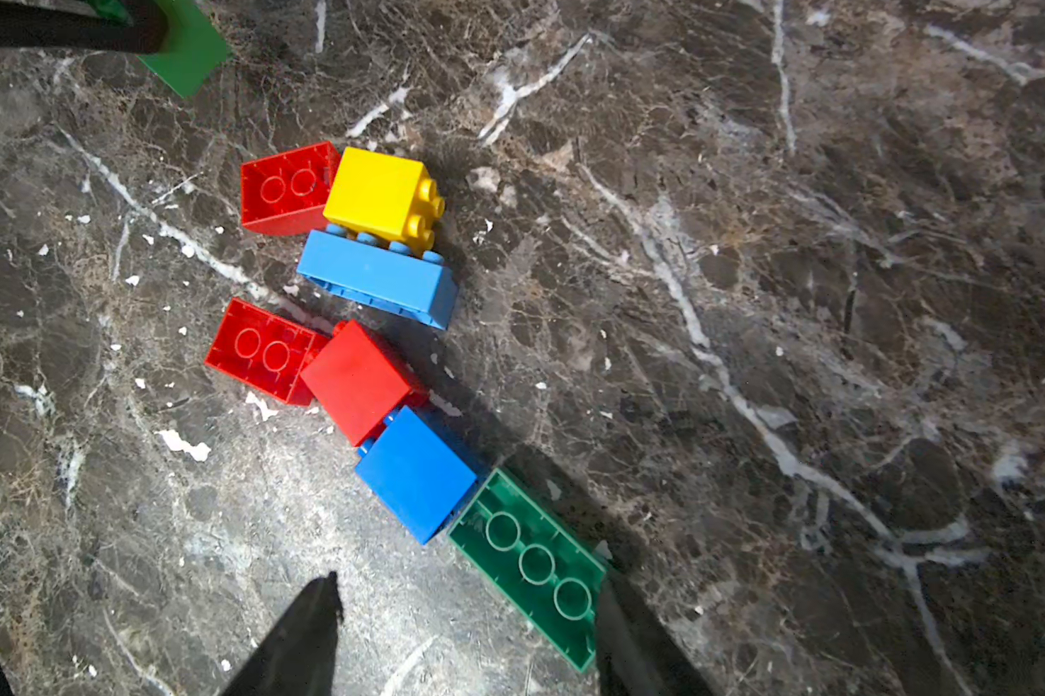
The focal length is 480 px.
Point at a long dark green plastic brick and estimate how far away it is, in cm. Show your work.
Position in the image: (504, 530)
Opposite edges: (511, 599), (574, 537)
Size in pixels = √((574 − 511)² + (599 − 537)²) = 88 px
True size ≈ 3.1 cm
Depth = focal length × true size ÷ size in pixels = 480 × 3.1 ÷ 88 = 16.9 cm
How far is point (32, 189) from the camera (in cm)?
29.2
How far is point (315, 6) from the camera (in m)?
0.27
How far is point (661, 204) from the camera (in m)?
0.21
